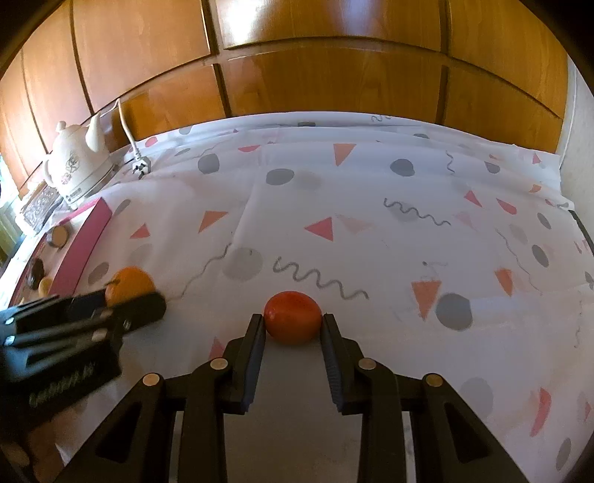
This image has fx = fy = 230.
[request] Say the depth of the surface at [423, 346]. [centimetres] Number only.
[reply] 11.1
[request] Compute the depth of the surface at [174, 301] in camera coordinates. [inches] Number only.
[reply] 5.7
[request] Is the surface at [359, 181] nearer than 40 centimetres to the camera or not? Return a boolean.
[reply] True
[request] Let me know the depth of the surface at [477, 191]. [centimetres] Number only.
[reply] 19.7
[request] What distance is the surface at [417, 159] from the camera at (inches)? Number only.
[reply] 8.5
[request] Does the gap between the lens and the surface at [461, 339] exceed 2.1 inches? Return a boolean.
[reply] True
